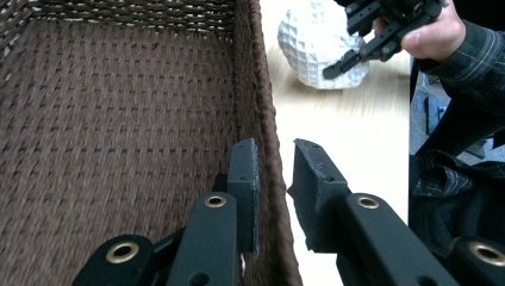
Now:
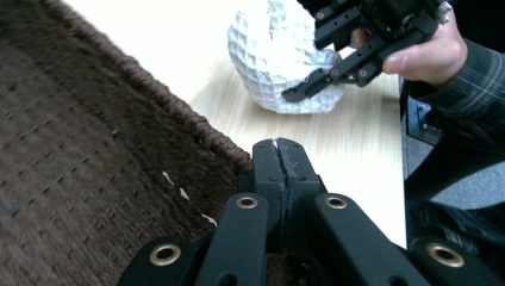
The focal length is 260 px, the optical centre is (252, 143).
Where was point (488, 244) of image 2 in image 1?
[480, 179]
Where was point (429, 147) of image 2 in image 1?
hidden
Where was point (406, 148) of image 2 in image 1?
hidden
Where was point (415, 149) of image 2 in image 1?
hidden
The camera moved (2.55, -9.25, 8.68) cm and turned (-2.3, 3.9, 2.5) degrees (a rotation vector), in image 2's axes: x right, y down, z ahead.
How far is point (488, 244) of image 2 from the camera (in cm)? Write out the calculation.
Same point in image 1: (480, 179)
Lens distortion: small
Corrected for the turn = (480, 179) rotated by (2.3, -3.9, -2.5) degrees = (451, 158)
Parallax in y = 158 - 244 = -86 px
Pixels from centre = 158 - 143 = 15 px
Depth = (focal length · move down - pixels from centre · move ahead) / parallax = (260 · (-9.25) - 15 · 8.68) / (-86) = (-2405 - 130.2) / (-86) = -2535.2 / (-86) = 29.5 cm
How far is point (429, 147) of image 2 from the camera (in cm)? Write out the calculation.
Same point in image 1: hidden, so can't triangulate
Depth by eye ≈ 126.0 cm
